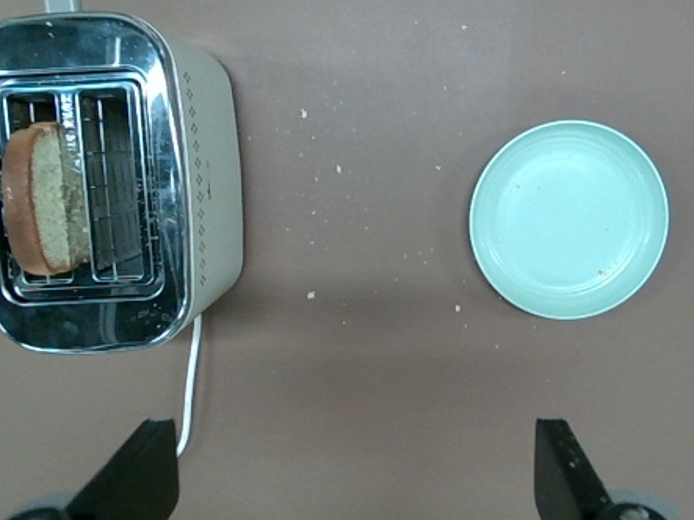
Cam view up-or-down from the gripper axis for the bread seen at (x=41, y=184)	up
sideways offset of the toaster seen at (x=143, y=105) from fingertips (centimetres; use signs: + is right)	-17
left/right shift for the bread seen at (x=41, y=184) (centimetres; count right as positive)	-23
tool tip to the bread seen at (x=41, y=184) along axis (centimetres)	24
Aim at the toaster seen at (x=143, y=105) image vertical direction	up
